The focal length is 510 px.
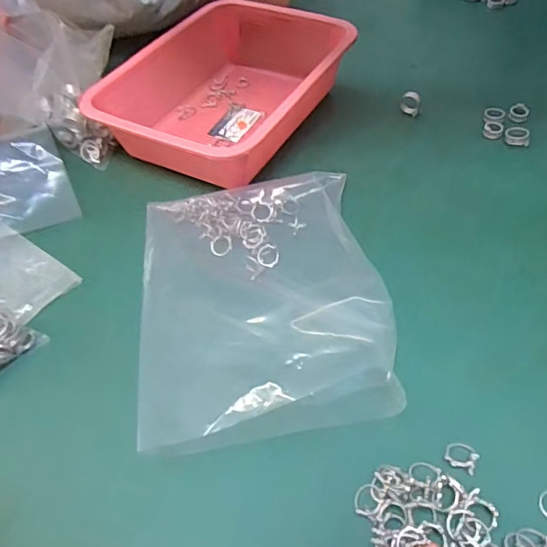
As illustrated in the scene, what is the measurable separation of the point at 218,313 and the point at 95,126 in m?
0.309

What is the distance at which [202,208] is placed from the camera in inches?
21.00

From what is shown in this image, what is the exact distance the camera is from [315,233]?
1.678 ft

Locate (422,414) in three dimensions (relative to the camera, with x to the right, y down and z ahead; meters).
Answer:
(0.116, 0.109, 0.390)

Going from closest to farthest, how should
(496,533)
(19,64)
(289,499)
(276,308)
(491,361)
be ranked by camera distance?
1. (496,533)
2. (289,499)
3. (491,361)
4. (276,308)
5. (19,64)

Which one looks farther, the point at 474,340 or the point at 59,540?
the point at 474,340

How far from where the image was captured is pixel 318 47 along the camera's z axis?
0.674 m

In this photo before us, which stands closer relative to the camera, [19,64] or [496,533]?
[496,533]

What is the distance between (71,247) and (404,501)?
1.283ft

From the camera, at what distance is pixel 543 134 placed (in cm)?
59.0

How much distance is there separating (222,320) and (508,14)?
0.717m

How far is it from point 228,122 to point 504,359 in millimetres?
429

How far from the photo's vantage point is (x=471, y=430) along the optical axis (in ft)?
1.246

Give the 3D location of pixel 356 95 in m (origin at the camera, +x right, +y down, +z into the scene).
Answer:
(0.112, -0.238, 0.672)

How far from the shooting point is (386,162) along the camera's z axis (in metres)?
0.589

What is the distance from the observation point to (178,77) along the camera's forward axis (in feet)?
2.263

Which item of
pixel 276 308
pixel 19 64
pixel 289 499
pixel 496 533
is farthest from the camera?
pixel 19 64

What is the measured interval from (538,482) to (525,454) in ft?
0.069

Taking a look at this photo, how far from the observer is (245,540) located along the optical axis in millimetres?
358

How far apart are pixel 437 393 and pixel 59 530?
297 mm

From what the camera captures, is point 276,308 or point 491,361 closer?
point 491,361

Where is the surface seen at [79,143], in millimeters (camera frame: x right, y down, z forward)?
(-232, -156, 624)

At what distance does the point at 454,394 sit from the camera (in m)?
0.400
